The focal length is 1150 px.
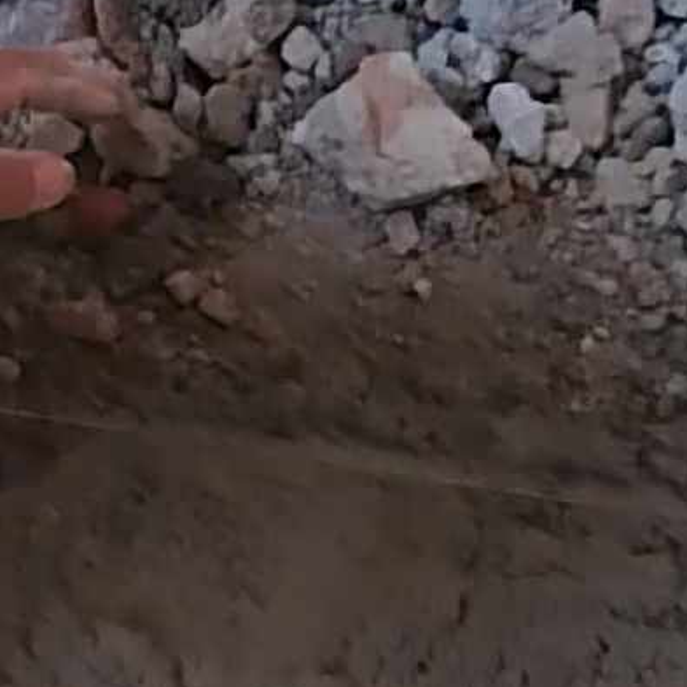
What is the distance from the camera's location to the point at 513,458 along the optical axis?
18.95 inches

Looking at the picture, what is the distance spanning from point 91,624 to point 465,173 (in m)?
0.232

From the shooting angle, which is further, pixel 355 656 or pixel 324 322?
pixel 324 322

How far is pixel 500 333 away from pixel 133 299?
0.158 meters

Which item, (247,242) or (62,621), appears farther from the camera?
(247,242)

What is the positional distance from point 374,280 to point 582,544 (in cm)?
13.7

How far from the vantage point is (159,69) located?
49.9 centimetres

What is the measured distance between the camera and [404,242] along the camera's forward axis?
19.55 inches

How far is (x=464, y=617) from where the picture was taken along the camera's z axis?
457mm

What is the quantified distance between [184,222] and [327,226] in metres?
0.062

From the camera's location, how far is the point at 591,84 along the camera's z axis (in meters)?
0.511

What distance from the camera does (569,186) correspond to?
0.517 meters

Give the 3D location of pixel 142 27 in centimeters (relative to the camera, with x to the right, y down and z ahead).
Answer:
(-8.7, -13.7, 49.6)

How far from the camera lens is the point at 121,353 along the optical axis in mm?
484

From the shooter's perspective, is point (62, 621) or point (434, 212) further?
point (434, 212)

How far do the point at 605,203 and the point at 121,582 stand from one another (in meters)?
0.262

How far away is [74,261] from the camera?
49.4cm

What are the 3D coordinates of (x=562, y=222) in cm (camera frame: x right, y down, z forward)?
(9.3, -5.2, 51.4)

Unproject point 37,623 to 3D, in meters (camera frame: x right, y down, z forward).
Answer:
(-0.118, 0.108, 0.433)

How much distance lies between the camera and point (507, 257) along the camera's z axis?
1.667ft

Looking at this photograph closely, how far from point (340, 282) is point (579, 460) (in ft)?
0.403
